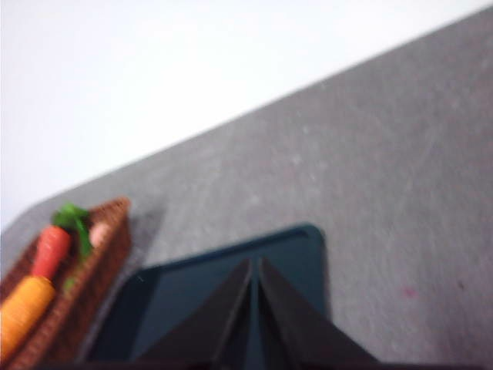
Q1. Which way is the corn near [20, 315] from the fingertips, left or right, and how far, in inches? Tell me briefly.
A1. Roughly 11.3 inches left for the corn near [20, 315].

Q2. Where does the corn near [20, 315] lie vertically with respect to the gripper's line of approach, according to the wrist camera, in inches? Tell me briefly.
A2. Target offset 9.3 inches down.

Q3. What's the remaining forward stroke to the corn near [20, 315], in inches? Tell me briefly.
A3. Roughly 9.4 inches.

